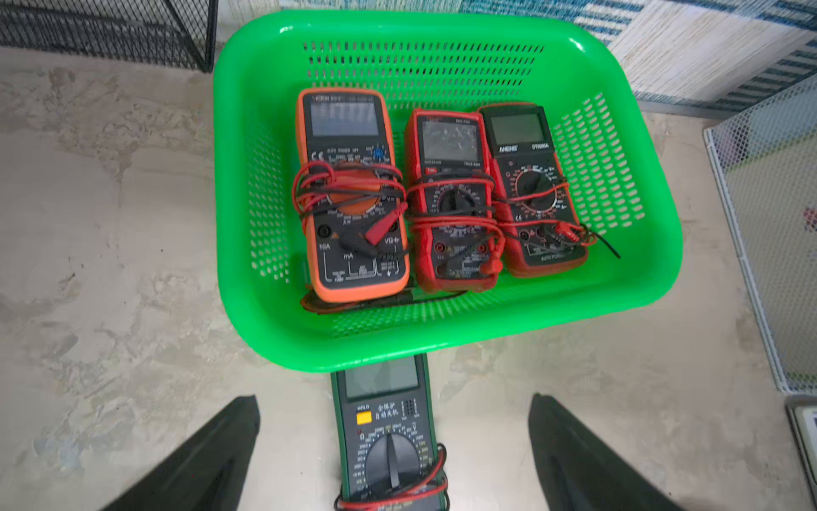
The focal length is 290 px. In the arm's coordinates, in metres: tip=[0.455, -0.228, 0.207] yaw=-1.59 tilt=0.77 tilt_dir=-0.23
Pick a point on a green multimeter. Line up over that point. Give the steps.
Green multimeter: pixel (381, 394)
Where the gripper would land: (361, 366)
Offset right in the picture ~ 0.017 m
Offset up in the picture ~ -0.022 m
Picture right, in the arm's axes = (cos(yaw), sin(yaw)) = (cos(-1.59), sin(-1.59)) = (-0.019, -1.000)
Picture up, in the arm's axes = (-sin(yaw), cos(yaw)) = (1.000, -0.019)
Move = offset right * picture right + offset up * picture up = 0.017 * (-0.019, -1.000) + (-0.022) * (1.000, -0.019) = (-0.022, -0.017) m
Goal = tip + move = (0.455, -0.228) + (-0.022, -0.017) = (0.433, -0.245) m
Length of the move = sqrt((-0.022)**2 + (-0.017)**2) = 0.028 m
Lined up before the move (within 0.02 m)? 0.028 >= 0.02, so no
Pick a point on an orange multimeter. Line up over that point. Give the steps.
Orange multimeter: pixel (347, 187)
Where the gripper would land: (361, 366)
Offset right in the picture ~ -0.018 m
Offset up in the picture ~ 0.125 m
Picture right, in the arm's axes = (cos(yaw), sin(yaw)) = (cos(-1.59), sin(-1.59)) = (-0.019, -1.000)
Picture up, in the arm's axes = (-sin(yaw), cos(yaw)) = (1.000, -0.019)
Move = offset right * picture right + offset up * picture up = -0.018 * (-0.019, -1.000) + 0.125 * (1.000, -0.019) = (0.125, 0.016) m
Goal = tip + move = (0.455, -0.228) + (0.125, 0.016) = (0.580, -0.212) m
Length of the move = sqrt(0.125**2 + 0.016**2) = 0.126 m
Lined up before the move (within 0.02 m)? 0.126 >= 0.02, so no
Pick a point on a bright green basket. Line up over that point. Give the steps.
Bright green basket: pixel (461, 62)
Where the gripper would land: (361, 366)
Offset right in the picture ~ 0.086 m
Offset up in the picture ~ 0.267 m
Picture right, in the arm's axes = (cos(yaw), sin(yaw)) = (cos(-1.59), sin(-1.59)) = (-0.019, -1.000)
Picture up, in the arm's axes = (-sin(yaw), cos(yaw)) = (1.000, -0.019)
Move = offset right * picture right + offset up * picture up = 0.086 * (-0.019, -1.000) + 0.267 * (1.000, -0.019) = (0.265, -0.091) m
Goal = tip + move = (0.455, -0.228) + (0.265, -0.091) = (0.720, -0.319) m
Length of the move = sqrt(0.265**2 + (-0.091)**2) = 0.280 m
Lined up before the move (within 0.02 m)? 0.280 >= 0.02, so no
